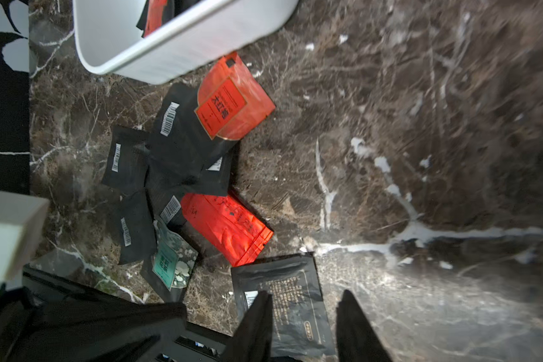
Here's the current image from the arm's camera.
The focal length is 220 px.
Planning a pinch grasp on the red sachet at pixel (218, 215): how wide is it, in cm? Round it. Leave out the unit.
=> 5
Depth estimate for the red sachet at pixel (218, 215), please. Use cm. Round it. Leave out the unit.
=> 21
